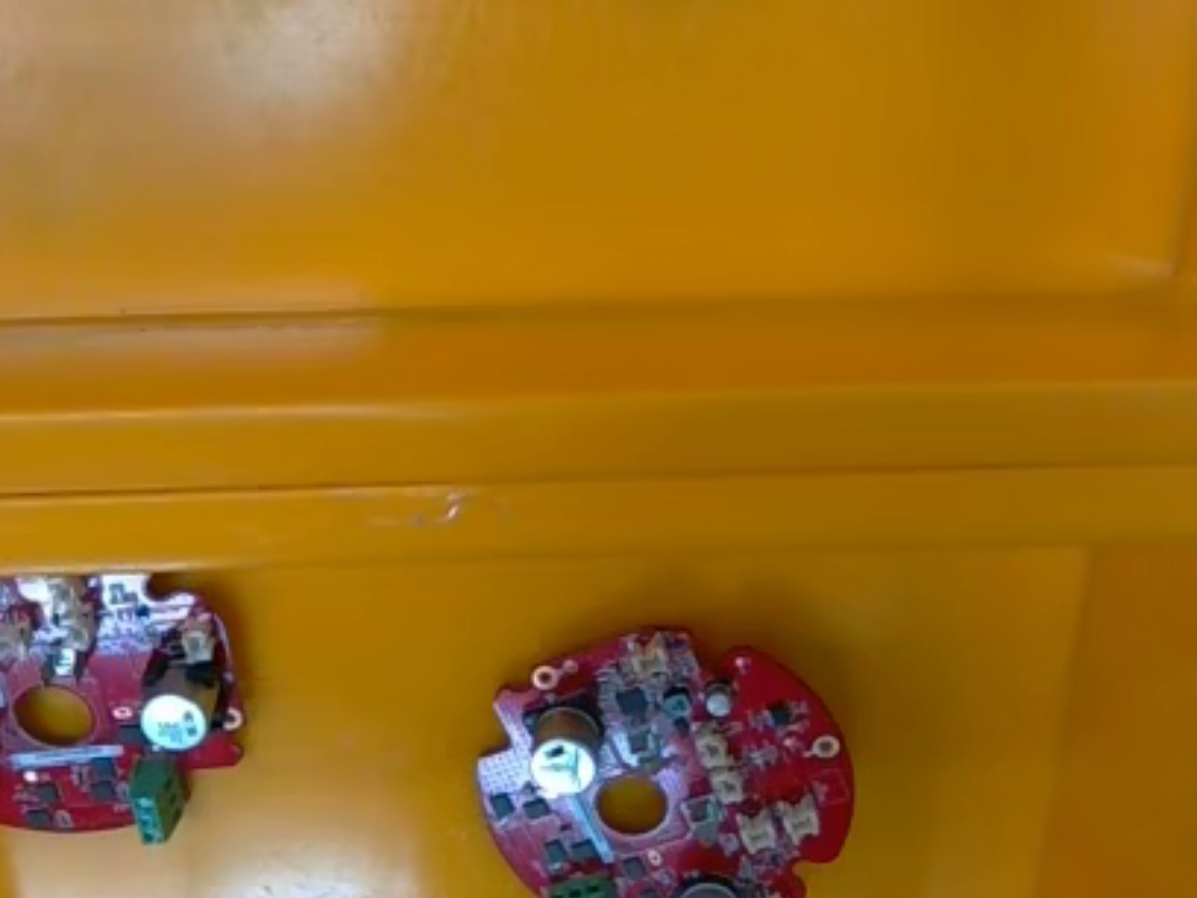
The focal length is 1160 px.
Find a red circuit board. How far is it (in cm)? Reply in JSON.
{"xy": [770, 776], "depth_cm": 28.0}
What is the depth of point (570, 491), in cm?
20.2
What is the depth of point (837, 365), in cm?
20.9
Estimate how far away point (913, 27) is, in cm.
23.7
